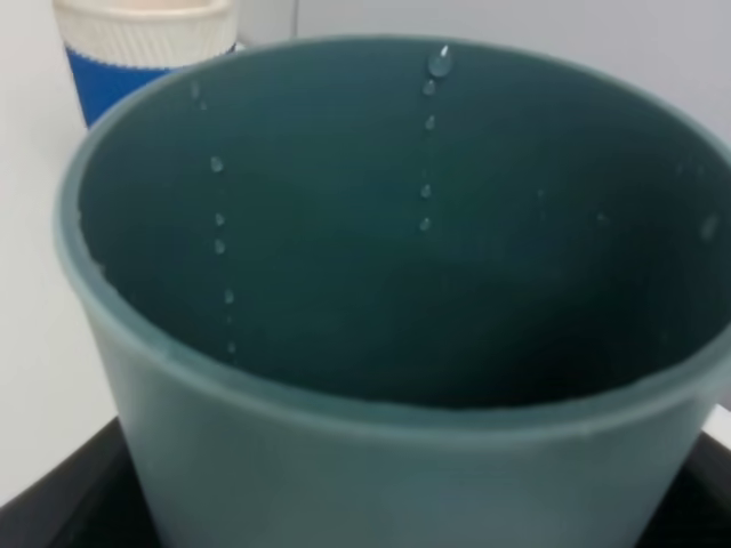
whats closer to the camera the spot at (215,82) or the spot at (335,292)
The spot at (215,82).
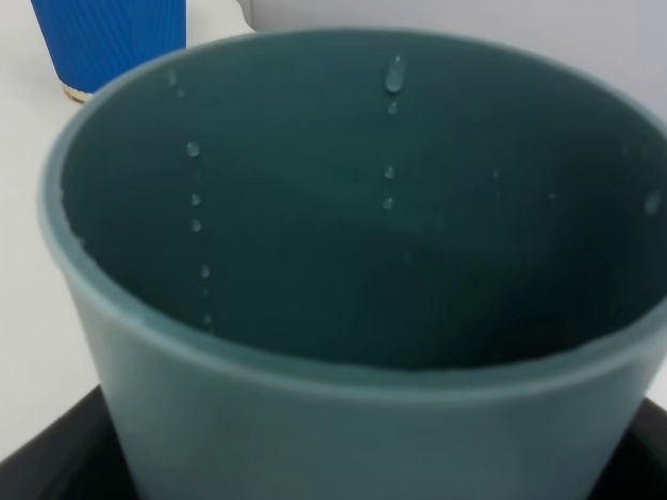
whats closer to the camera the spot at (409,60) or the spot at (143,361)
The spot at (143,361).
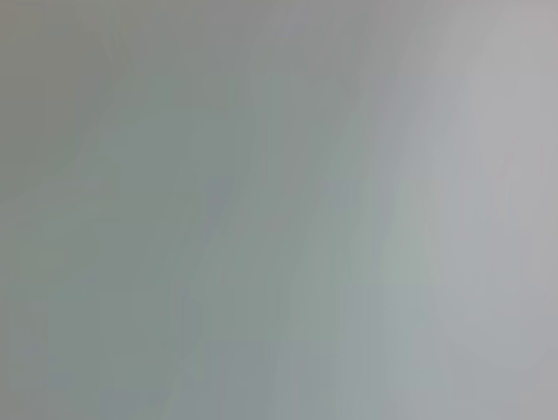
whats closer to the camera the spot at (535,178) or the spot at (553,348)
The spot at (553,348).
